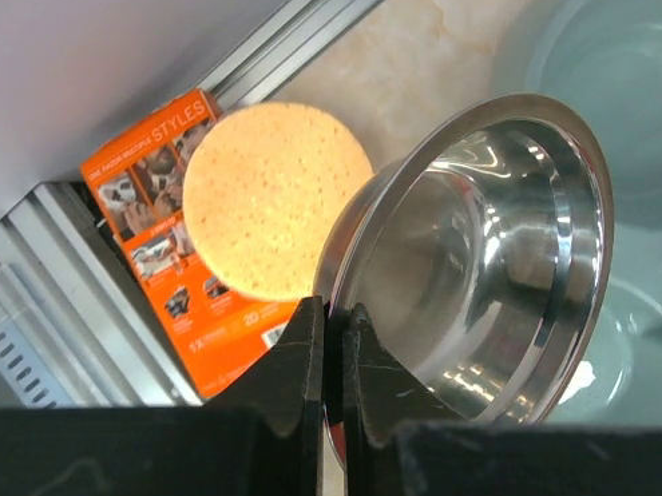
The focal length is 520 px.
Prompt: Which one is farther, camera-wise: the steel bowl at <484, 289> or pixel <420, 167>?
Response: The steel bowl at <484, 289>.

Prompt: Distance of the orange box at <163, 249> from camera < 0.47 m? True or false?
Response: True.

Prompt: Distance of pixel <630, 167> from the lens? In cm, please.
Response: Roughly 28.7 cm.

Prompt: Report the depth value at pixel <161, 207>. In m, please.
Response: Roughly 0.329 m.

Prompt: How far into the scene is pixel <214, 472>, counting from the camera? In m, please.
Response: Roughly 0.032 m.

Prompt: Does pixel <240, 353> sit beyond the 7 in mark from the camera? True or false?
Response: True.

